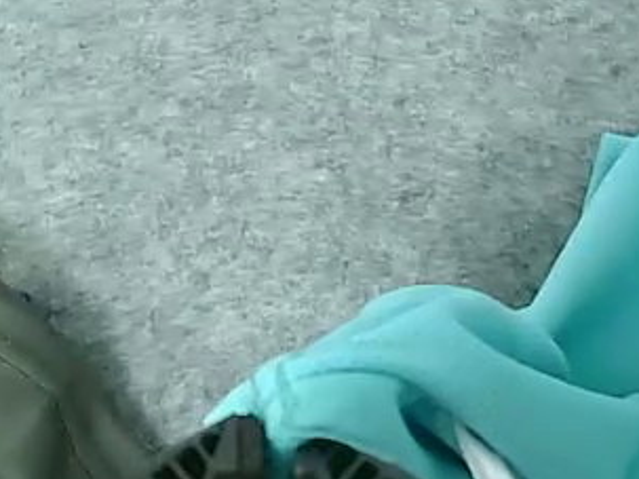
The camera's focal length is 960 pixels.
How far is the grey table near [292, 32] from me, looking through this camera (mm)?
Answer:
278 millimeters from the camera.
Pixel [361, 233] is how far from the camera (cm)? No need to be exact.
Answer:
Estimated at 27 centimeters.
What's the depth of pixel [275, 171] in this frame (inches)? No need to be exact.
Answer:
About 11 inches.
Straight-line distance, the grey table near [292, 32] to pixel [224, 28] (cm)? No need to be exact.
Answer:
2 centimeters
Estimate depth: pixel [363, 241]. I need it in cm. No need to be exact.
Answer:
About 27 centimeters from the camera.
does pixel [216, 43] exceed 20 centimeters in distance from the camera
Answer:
Yes
